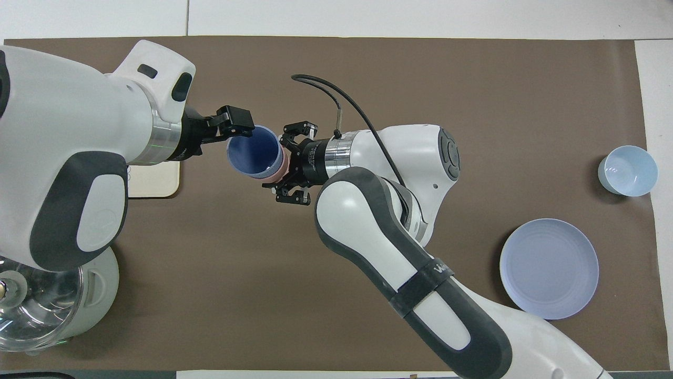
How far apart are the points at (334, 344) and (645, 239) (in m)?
0.765
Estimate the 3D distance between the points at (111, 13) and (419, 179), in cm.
92.8
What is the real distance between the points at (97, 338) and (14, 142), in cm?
75.4
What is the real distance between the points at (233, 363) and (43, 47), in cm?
91.8
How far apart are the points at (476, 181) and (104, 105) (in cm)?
77.4
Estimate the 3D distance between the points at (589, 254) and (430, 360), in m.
0.436
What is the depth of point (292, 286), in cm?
83.7
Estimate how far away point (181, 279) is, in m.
0.830
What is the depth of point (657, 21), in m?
0.904
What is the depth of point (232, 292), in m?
0.835
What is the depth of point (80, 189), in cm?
27.9
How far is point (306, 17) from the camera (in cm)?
91.3
